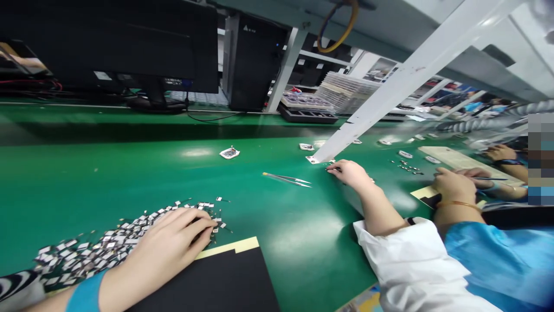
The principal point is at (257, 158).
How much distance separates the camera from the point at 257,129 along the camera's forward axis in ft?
2.462

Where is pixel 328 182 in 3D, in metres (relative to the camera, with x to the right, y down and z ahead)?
(0.186, 0.083, 0.354)

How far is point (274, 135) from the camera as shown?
768mm

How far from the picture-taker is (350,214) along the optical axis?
299mm

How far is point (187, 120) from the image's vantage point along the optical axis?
1.729 ft

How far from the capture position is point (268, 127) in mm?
729

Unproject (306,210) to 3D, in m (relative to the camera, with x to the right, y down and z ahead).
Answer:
(0.102, 0.145, 0.281)

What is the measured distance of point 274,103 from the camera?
627 millimetres

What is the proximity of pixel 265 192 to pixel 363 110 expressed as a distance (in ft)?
1.024

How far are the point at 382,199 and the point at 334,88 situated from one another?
2.964ft

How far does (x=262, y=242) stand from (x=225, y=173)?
0.189m

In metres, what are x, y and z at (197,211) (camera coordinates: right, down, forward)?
(-0.091, 0.107, 0.203)

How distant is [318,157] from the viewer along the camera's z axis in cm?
41.0

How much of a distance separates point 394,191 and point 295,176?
12.38 inches

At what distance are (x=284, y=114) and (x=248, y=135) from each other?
0.846 feet

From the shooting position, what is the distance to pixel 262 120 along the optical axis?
2.288 ft

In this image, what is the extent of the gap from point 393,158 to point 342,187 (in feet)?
1.251

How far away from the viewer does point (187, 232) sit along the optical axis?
165 mm
